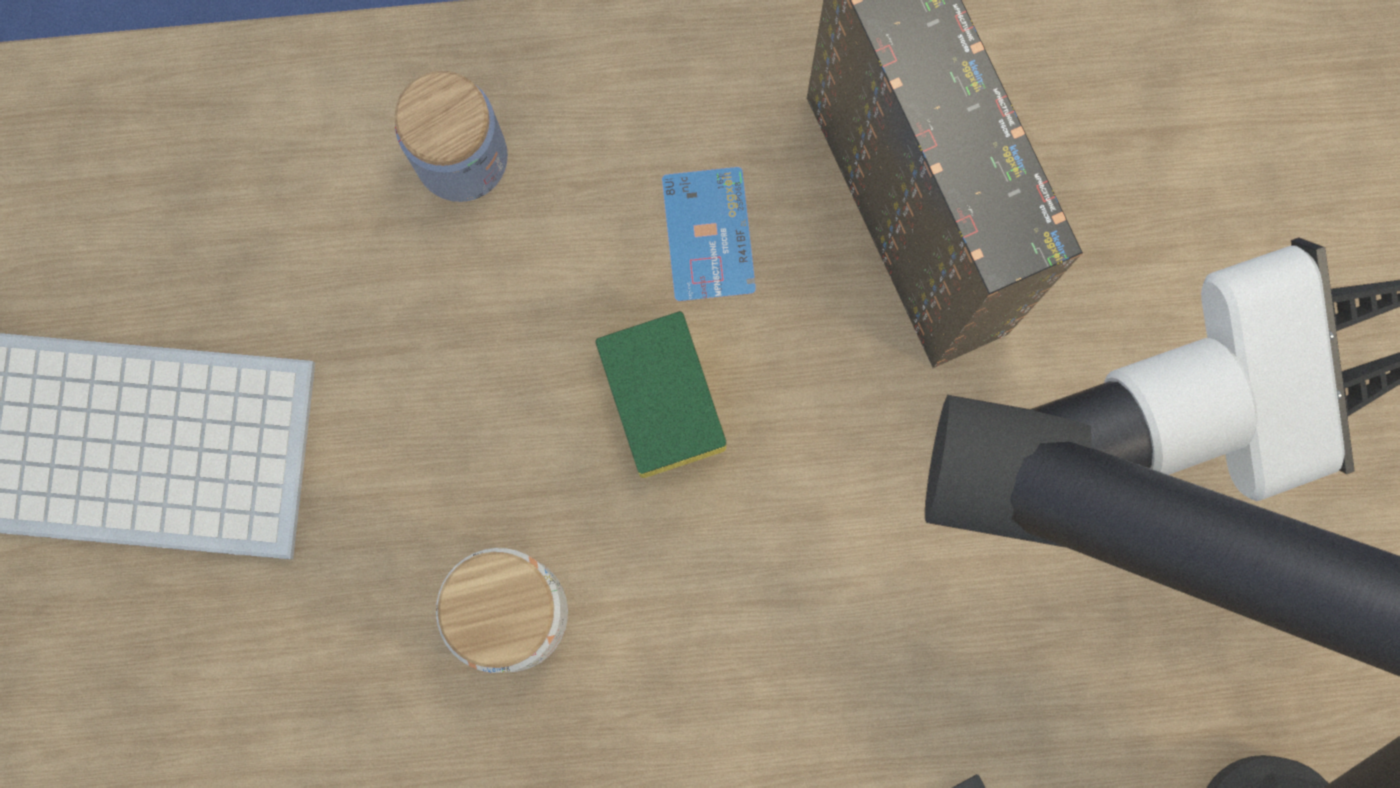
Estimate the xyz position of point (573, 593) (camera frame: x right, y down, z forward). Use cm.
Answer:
(-8.3, 13.0, 139.0)

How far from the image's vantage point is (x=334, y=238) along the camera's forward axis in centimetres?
142.0

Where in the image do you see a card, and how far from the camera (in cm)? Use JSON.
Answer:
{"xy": [708, 234], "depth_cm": 141.9}

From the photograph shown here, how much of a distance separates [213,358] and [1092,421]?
0.609 metres

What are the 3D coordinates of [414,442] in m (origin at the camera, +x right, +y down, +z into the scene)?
(-0.188, 0.032, 1.403)

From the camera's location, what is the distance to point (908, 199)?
122.9 centimetres

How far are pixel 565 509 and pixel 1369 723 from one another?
0.539 metres

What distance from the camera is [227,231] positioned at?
1421 mm

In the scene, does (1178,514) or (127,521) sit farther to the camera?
(127,521)

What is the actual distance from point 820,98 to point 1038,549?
0.326 m

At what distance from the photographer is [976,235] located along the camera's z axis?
1126 millimetres

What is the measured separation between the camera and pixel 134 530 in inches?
54.45

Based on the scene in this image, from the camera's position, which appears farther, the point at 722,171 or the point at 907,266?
the point at 722,171

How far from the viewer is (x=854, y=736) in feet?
4.522

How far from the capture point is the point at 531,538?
1.395 meters

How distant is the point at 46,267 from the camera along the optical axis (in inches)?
55.86

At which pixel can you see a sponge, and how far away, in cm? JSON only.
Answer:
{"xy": [661, 394], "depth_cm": 136.7}

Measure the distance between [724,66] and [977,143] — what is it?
0.340 m

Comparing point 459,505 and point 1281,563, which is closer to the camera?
point 1281,563
